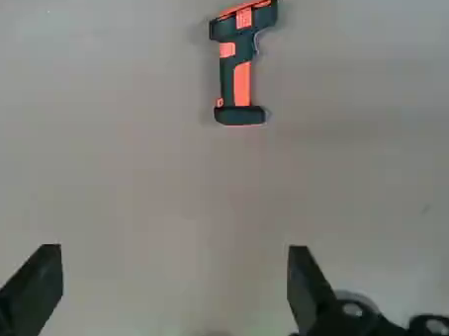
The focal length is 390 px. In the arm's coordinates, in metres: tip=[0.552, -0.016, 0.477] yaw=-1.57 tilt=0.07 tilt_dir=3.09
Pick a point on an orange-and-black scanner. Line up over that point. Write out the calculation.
Orange-and-black scanner: pixel (236, 27)
Where the gripper would land: (198, 99)
Offset right in the picture ≈ 0.056 m
Offset up in the picture ≈ 0.111 m
Picture right, in the arm's axes = (cos(yaw), sin(yaw)) = (cos(-1.57), sin(-1.57)) = (0.001, -1.000)
Picture up, in the arm's axes = (-sin(yaw), cos(yaw)) = (1.000, 0.001)
Move = offset right × picture right + offset up × picture up = 0.056 × (0.001, -1.000) + 0.111 × (1.000, 0.001) = (0.111, -0.056) m
Goal = tip + move = (0.552, -0.016) + (0.111, -0.056) = (0.663, -0.072) m
Length of the move = √(0.111² + (-0.056)²) = 0.124 m
Lined up before the move (within 0.02 m)? 0.124 ≥ 0.02, so no
